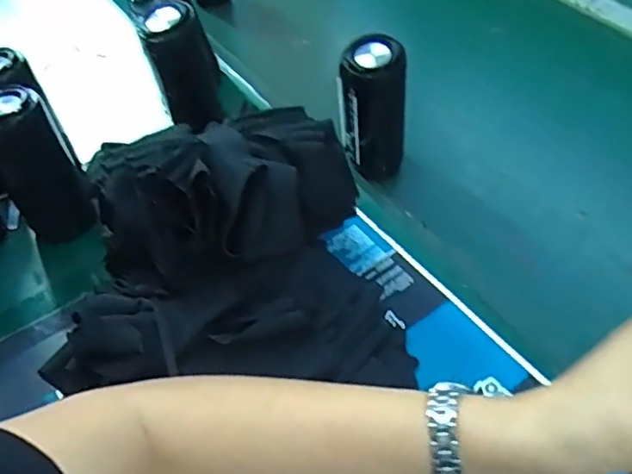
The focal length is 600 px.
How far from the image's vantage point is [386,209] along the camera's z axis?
61.2cm

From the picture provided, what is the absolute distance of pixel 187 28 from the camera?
586 millimetres

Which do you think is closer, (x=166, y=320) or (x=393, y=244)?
(x=166, y=320)

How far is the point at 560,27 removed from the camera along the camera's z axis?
0.847 m

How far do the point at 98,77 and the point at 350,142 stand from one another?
0.383 m

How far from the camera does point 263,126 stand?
48.6cm

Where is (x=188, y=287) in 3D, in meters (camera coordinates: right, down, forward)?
(-0.091, 0.036, 0.428)

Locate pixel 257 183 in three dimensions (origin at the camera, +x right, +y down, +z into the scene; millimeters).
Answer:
(-41, -37, 417)

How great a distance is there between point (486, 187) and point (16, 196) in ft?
1.572

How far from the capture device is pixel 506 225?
0.592 m

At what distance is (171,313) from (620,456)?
30.2 centimetres

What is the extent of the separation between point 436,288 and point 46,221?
1.284 feet

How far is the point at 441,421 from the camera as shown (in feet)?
0.932

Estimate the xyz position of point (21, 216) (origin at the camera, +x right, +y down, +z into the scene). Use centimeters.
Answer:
(-29.8, -2.0, 60.4)

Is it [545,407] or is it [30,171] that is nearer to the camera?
[545,407]

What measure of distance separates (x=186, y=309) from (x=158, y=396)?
0.126 m

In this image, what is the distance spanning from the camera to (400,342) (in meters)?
0.508

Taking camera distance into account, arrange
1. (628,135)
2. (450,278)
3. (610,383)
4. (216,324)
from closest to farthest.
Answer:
1. (610,383)
2. (216,324)
3. (450,278)
4. (628,135)

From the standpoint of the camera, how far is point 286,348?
0.445m

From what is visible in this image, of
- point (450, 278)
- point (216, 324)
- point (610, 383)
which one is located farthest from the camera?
point (450, 278)

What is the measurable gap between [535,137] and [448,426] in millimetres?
469

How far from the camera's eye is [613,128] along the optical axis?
0.668 meters

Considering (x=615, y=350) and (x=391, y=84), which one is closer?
(x=615, y=350)
